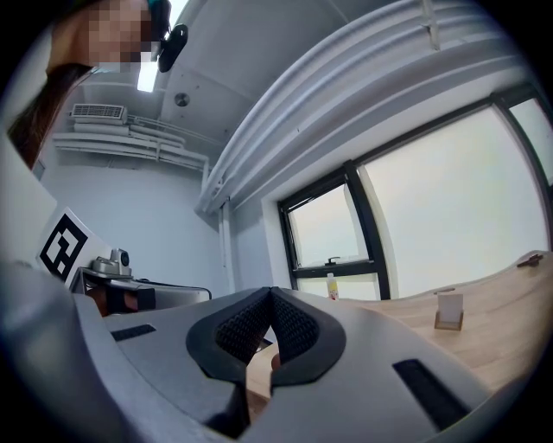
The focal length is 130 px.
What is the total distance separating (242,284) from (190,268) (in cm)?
77.4

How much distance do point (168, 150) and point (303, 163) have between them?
1.879 meters

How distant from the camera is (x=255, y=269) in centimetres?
148.5

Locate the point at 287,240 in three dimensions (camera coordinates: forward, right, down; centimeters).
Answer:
(151.8, 14.9, 20.6)

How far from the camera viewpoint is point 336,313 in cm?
6.1

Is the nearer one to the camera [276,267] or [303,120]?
[303,120]

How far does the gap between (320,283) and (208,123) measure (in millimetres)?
2769

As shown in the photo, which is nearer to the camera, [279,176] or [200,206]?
[279,176]

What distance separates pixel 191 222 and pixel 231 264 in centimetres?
92.2

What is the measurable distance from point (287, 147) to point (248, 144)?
348 mm

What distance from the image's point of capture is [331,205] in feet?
3.958

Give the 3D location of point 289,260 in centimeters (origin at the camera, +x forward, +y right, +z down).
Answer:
(145.7, 17.5, 43.8)

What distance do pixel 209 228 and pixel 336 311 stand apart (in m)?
2.215

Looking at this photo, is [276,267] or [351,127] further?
[276,267]

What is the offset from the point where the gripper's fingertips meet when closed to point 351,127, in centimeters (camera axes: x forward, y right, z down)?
(63.8, 56.2, -74.1)

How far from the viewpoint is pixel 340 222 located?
113.7cm

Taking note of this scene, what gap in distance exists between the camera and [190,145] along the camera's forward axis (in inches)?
71.40

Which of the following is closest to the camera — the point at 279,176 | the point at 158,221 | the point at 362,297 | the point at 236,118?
the point at 362,297

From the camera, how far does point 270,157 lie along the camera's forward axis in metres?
1.178

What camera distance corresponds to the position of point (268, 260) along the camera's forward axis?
1321 millimetres

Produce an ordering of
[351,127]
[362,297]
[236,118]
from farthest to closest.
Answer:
[236,118], [362,297], [351,127]

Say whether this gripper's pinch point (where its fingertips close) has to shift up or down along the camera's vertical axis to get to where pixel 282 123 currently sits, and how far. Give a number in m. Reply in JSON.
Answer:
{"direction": "up", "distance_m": 0.769}

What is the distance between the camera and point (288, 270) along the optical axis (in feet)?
4.670

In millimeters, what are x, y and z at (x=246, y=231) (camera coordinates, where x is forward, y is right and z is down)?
(1685, -366, 116)

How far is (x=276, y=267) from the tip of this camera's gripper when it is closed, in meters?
1.282

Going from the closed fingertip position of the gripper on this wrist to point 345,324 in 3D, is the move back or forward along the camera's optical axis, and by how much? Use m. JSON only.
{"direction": "back", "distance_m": 0.054}

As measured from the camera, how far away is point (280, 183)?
127.0 centimetres
